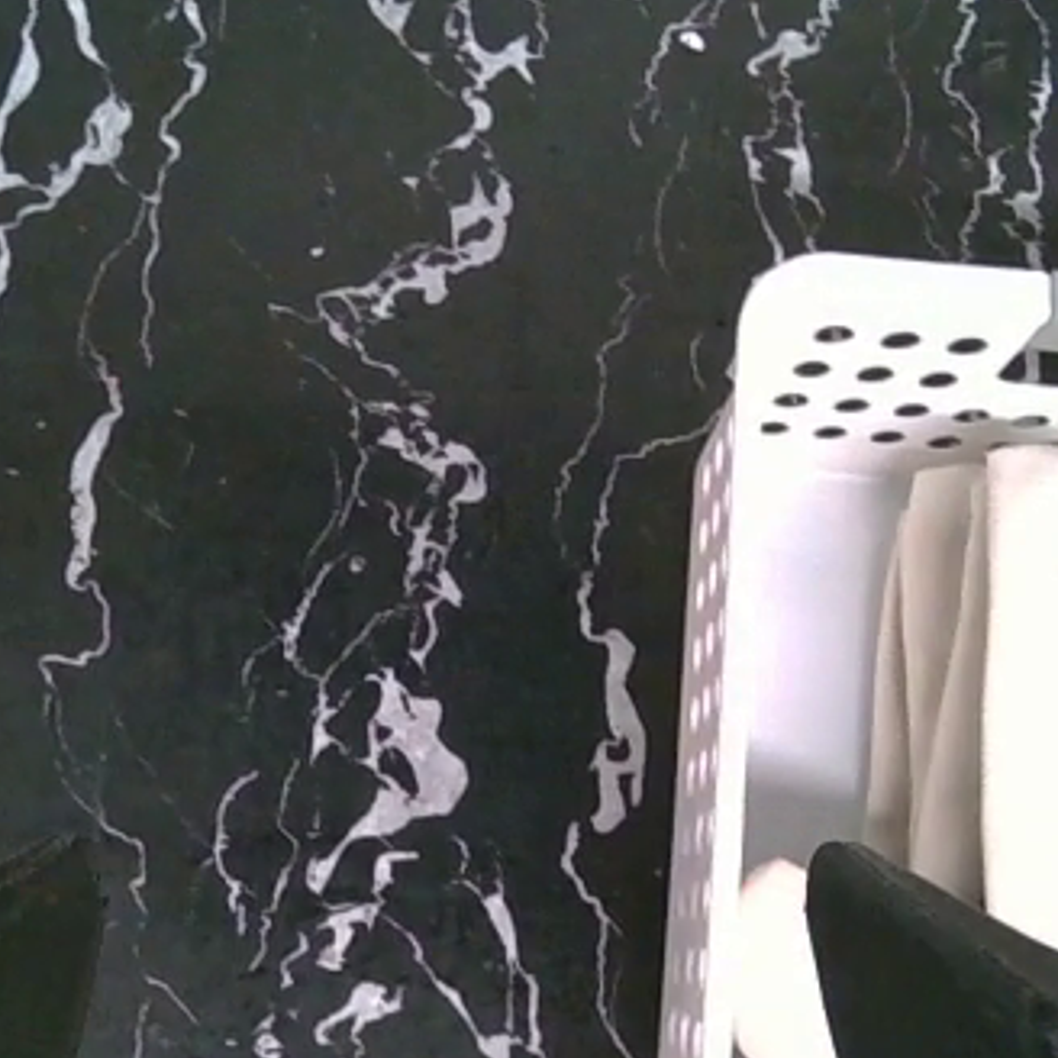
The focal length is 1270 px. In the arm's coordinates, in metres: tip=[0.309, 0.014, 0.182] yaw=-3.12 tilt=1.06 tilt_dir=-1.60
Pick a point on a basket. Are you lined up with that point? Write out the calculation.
Basket: pixel (882, 369)
Where the gripper would land if lowered vertically: (411, 914)
Offset right in the image ≈ 0.103 m
Offset up in the image ≈ 0.119 m
Image right, in the arm's axes = (cos(yaw), sin(yaw)) = (cos(-3.12), sin(-3.12)) = (-1.000, -0.022)
Image up, in the arm's axes = (-sin(yaw), cos(yaw)) = (0.022, -1.000)
Move = offset right × image right + offset up × image up = 0.103 × (-1.000, -0.022) + 0.119 × (0.022, -1.000) = (-0.100, -0.121) m
Goal = tip + move = (0.309, 0.014) + (-0.100, -0.121) = (0.209, -0.107) m
Distance to move = √((-0.100)² + (-0.121)²) = 0.157 m
Lined up (within 0.02 m)? 0.157 ≥ 0.02, so no
